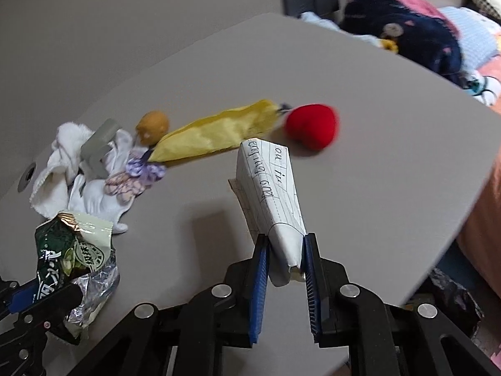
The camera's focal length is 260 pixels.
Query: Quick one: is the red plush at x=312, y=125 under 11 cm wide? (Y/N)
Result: Y
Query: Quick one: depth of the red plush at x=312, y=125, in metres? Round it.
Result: 0.21 m
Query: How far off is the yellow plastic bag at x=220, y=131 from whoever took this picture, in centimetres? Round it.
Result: 23 cm
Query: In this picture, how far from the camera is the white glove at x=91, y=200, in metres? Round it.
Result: 0.20 m
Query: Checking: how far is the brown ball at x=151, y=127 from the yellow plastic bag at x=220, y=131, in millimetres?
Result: 81 mm
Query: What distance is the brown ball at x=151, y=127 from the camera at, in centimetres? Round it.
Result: 24 cm
